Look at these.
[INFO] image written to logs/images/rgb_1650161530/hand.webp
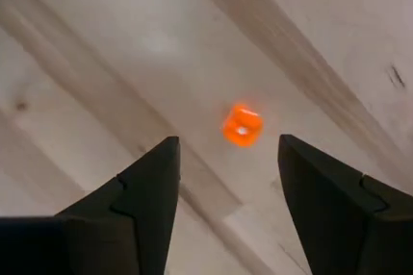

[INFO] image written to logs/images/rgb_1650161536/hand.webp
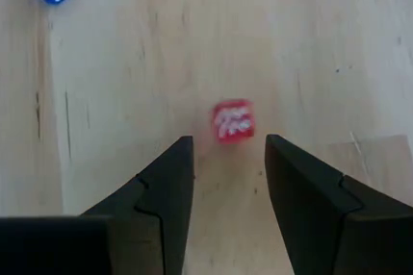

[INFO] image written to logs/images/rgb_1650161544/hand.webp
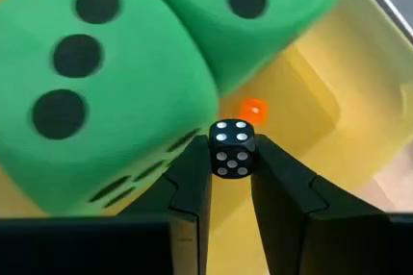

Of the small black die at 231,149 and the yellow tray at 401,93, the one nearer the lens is the small black die.
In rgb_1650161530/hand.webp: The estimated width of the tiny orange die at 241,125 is 1.8 centimetres.
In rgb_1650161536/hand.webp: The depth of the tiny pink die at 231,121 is 12.3 centimetres.
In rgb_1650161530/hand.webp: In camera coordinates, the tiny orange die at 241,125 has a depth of 14.8 centimetres.
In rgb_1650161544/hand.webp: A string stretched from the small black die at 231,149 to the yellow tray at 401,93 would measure 17.8 centimetres.
